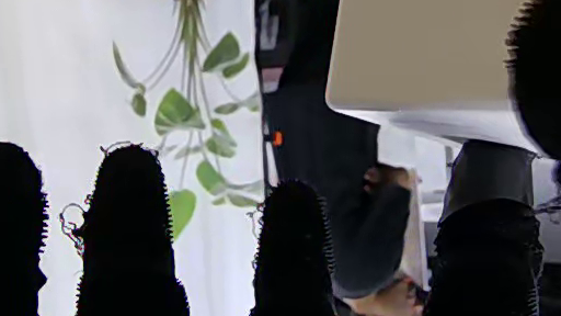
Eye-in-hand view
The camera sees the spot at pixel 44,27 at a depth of 28.2 inches.
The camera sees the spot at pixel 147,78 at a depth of 37.7 inches.
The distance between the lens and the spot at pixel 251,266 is 47.2 inches.
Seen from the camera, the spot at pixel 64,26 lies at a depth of 29.7 inches.
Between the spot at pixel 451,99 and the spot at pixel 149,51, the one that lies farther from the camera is the spot at pixel 149,51.
